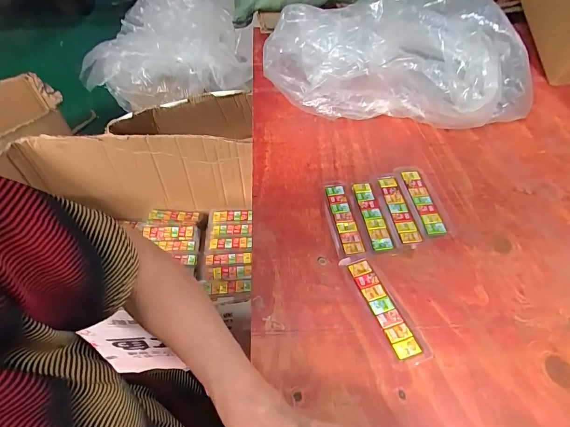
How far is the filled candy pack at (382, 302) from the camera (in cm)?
39.4
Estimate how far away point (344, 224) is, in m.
0.472
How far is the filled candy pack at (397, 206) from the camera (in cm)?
48.4
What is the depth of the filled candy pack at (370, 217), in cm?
47.9
